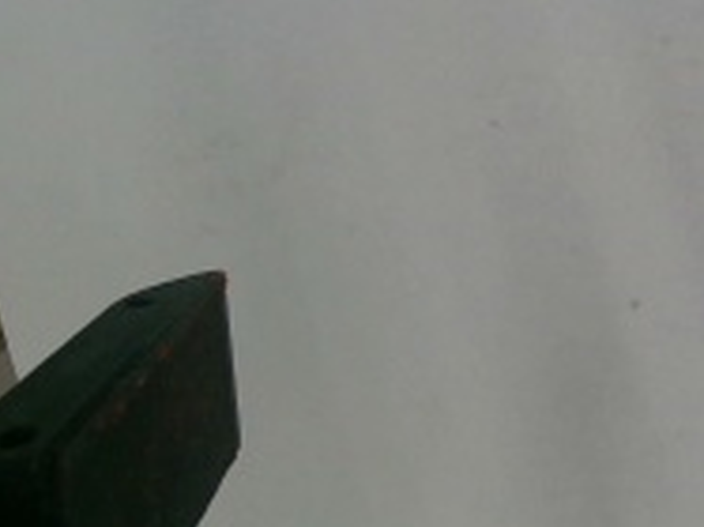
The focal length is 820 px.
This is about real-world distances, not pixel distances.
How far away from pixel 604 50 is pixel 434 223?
0.205ft

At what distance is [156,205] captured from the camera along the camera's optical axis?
229mm

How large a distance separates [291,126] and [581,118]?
0.249ft

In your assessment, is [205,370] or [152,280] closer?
[205,370]

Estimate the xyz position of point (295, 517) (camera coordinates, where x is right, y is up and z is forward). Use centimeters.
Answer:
(-1.4, -6.8, 22.4)

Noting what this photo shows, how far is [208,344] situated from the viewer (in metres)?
0.096

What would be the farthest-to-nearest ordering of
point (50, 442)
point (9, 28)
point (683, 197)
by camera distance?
point (9, 28) → point (683, 197) → point (50, 442)

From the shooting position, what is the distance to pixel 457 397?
214 millimetres

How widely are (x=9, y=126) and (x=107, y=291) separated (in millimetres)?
51

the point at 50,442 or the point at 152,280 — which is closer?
the point at 50,442

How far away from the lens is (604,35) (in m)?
0.203

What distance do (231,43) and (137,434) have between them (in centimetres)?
16.2

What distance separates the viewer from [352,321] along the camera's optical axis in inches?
8.62

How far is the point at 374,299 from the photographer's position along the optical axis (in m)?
0.218

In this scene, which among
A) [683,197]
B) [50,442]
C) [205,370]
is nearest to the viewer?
[50,442]

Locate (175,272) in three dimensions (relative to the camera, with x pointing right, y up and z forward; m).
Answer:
(-0.046, -0.003, 0.229)

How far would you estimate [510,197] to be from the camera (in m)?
0.209

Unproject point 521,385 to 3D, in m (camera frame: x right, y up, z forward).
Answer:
(0.045, -0.032, 0.210)

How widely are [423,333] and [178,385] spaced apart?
133 mm

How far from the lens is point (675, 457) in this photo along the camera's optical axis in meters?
0.203

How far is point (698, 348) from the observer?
0.201 metres

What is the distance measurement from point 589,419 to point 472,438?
0.102 ft

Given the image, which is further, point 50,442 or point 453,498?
point 453,498
